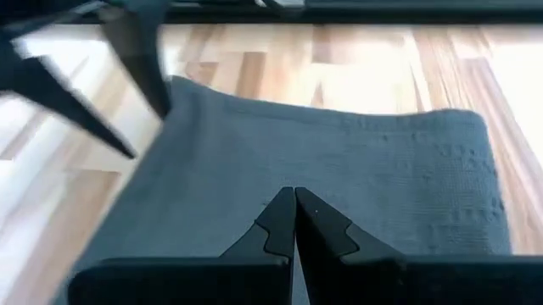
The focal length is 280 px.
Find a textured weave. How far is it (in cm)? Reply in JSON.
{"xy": [399, 169], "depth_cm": 18.8}
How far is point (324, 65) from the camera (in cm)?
25.5
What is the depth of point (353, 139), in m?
0.204
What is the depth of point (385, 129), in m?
0.209
